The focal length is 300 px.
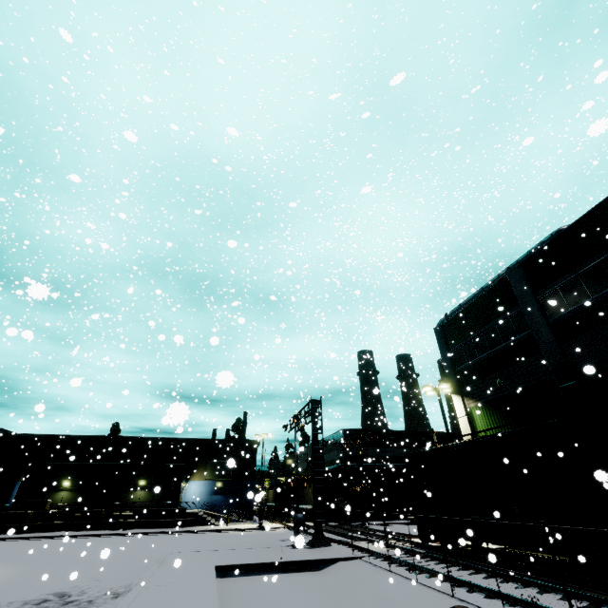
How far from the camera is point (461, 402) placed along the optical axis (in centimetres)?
2255

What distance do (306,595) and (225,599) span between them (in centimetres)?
295

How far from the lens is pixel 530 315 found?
18156mm

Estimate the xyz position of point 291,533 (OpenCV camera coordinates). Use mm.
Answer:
(-1198, 21426, 28391)

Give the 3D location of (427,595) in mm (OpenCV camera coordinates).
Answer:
(4034, 9548, 9969)

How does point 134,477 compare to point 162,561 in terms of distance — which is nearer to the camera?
point 162,561

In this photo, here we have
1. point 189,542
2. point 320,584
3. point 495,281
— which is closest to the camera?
point 320,584

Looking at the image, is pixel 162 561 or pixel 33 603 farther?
pixel 162 561

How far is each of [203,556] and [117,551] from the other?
28.3 ft

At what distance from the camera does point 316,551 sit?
17.4 meters

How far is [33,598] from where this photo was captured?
10688 millimetres

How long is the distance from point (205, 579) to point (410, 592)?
7544mm

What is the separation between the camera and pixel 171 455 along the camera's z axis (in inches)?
1799

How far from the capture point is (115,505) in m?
35.0

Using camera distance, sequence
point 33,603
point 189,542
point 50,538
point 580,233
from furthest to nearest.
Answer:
1. point 50,538
2. point 189,542
3. point 580,233
4. point 33,603

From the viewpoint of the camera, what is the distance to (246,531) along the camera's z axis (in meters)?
31.3

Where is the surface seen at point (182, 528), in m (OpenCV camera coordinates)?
(-12.92, 23.97, 32.44)

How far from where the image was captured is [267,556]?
53.2ft

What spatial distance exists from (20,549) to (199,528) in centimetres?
1511

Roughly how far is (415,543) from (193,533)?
22.6m

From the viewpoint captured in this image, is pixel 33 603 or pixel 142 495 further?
pixel 142 495

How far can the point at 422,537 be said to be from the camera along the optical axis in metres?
18.3

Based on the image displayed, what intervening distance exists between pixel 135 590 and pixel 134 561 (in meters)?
8.78
